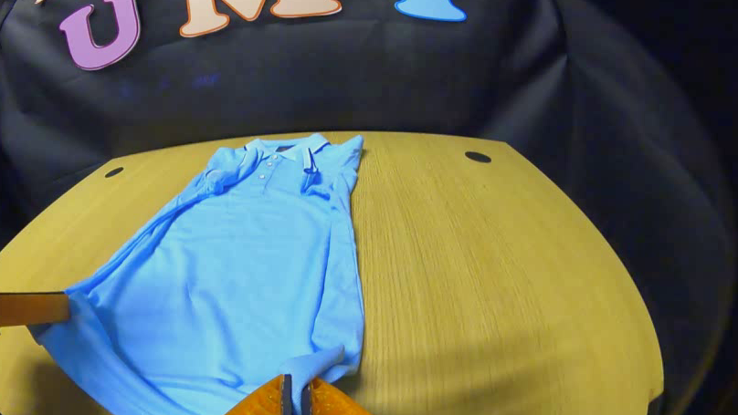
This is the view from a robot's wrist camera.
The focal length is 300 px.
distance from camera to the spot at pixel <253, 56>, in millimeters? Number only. 538
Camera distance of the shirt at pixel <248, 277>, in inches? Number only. 10.0
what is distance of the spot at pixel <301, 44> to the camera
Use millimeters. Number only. 541
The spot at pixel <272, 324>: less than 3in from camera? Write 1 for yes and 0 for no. 0
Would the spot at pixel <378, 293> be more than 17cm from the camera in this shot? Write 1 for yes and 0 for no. 1
